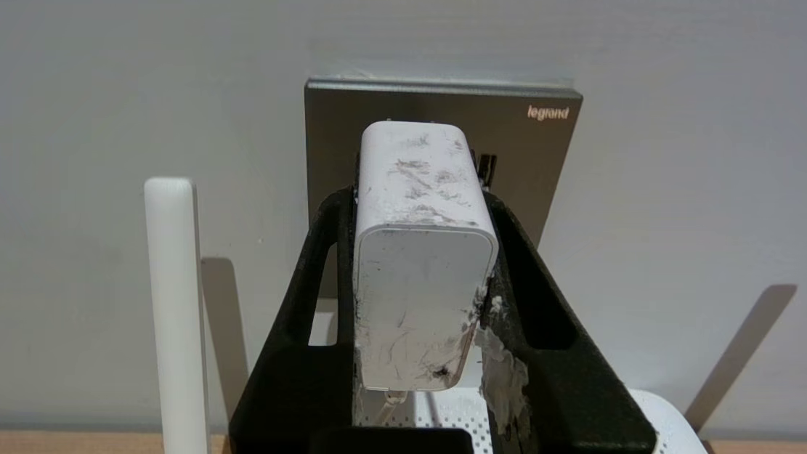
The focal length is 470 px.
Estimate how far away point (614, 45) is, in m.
0.150
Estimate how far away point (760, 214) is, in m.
0.186
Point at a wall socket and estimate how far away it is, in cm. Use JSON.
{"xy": [531, 146], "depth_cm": 15.9}
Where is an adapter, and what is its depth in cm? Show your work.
Pixel: (422, 263)
Endpoints: (353, 254), (496, 261)
Apparent span = √((496 - 353)² + (261 - 254)²) = 143 px
Physical span ≈ 3.1 cm
Depth = focal length × physical span / apparent span = 470 × 3.1 / 143 = 10.2 cm
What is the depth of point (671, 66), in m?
0.154
